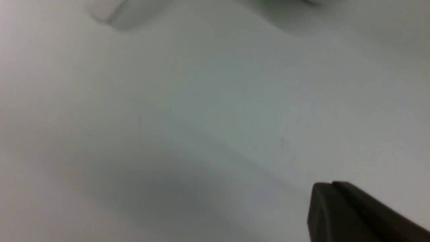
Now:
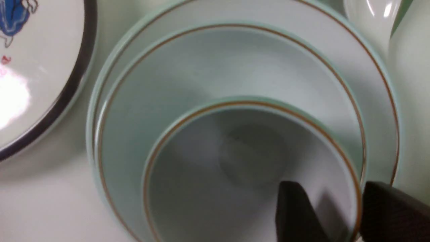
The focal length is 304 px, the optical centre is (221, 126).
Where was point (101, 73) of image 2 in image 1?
out of view
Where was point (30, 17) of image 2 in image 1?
out of view
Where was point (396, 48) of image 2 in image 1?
out of view
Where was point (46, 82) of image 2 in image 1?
out of view
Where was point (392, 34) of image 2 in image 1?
out of view
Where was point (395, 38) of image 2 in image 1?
out of view
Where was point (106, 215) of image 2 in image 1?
out of view
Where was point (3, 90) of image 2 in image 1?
out of view
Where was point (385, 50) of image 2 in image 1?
out of view
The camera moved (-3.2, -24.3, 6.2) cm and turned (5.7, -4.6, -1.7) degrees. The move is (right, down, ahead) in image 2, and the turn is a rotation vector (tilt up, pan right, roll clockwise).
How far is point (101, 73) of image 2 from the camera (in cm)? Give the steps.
Match in image 1: out of view, so can't triangulate
Estimated depth ≈ 18.0 cm
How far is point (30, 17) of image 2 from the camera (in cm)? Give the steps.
Match in image 1: out of view, so can't triangulate
Estimated depth ≈ 19.6 cm
